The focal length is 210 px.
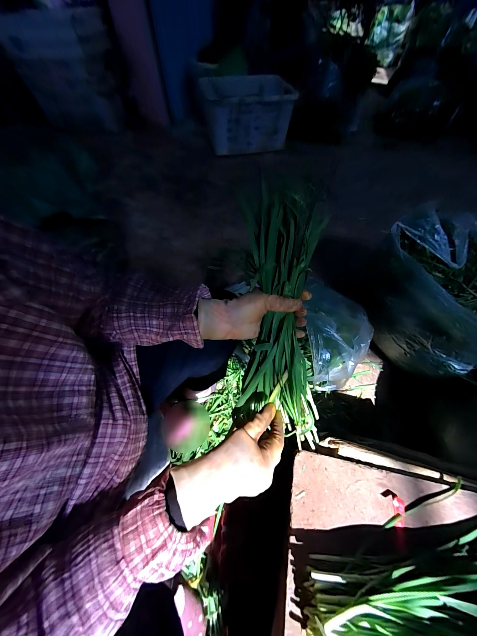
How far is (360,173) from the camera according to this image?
1.382m

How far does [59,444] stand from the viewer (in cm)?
20.8

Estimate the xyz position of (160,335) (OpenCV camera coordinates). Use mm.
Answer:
(-121, 26, 327)

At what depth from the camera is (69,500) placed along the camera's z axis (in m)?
0.257

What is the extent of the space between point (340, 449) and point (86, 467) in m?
0.404

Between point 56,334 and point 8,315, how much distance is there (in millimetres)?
42

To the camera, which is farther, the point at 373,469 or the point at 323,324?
the point at 323,324

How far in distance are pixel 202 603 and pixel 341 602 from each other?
44.9 centimetres

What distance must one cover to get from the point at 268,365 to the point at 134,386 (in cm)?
23.7

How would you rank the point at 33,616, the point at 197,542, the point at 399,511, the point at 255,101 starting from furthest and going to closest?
the point at 255,101 → the point at 399,511 → the point at 197,542 → the point at 33,616

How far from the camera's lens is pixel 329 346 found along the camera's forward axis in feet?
2.126

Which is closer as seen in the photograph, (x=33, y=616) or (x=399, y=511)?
(x=33, y=616)

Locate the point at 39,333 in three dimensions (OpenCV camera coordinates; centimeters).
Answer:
(-19.0, 1.5, 20.1)

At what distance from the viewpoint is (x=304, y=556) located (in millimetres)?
304

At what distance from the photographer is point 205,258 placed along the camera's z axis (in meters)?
1.148

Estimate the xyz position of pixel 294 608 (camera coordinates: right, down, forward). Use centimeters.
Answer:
(7.4, 38.5, 28.0)

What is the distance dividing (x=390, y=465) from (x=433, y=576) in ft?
0.418

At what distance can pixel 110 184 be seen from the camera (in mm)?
1284

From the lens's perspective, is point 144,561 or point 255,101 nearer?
point 144,561

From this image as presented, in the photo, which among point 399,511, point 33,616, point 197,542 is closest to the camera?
point 33,616

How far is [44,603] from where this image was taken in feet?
0.631

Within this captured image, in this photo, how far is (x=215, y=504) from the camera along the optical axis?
10.55 inches

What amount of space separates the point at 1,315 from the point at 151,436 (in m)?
0.359
